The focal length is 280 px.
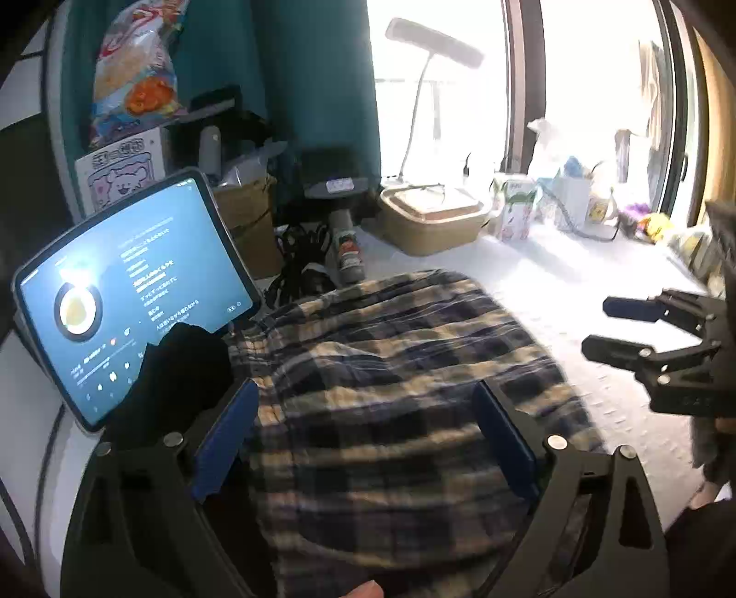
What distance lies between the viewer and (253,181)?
0.786 ft

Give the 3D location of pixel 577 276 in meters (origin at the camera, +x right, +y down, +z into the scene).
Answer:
(0.308, -0.042, 0.326)

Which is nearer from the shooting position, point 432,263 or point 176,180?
point 176,180

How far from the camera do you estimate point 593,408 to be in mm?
179

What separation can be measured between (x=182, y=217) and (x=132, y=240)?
0.164ft

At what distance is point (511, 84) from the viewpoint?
0.419m

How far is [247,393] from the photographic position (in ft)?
0.320

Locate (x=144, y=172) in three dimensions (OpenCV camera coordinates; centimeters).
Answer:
(-22.4, -13.4, 19.8)

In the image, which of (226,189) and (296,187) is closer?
(226,189)

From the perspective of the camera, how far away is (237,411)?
0.088 metres

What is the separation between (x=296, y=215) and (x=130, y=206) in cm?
19.9

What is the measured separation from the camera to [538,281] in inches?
12.65

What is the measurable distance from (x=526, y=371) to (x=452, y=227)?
0.232 m

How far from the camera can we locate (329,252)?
1.084 ft

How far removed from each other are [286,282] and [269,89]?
0.935 ft

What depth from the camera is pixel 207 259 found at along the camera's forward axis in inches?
8.51

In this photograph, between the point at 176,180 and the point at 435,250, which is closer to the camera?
the point at 176,180
